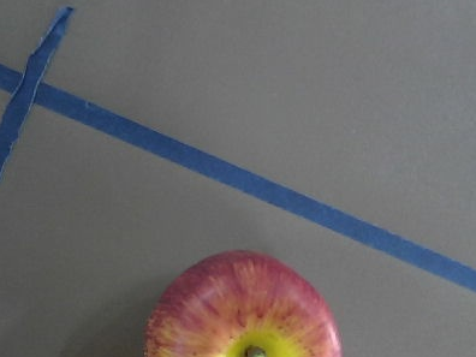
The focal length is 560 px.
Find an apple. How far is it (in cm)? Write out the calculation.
Pixel: (242, 335)
Edges: (146, 339), (339, 341)
Size in the image = sqrt((339 - 146)**2 + (341 - 339)**2) = 193 px
Real size ~ 7.3 cm
Distance from the camera = focal length * real size / size in the image = 560 * 7.3 / 193 = 21.2 cm
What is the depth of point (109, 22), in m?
0.244
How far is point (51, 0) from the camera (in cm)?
24.1
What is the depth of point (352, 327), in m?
0.250
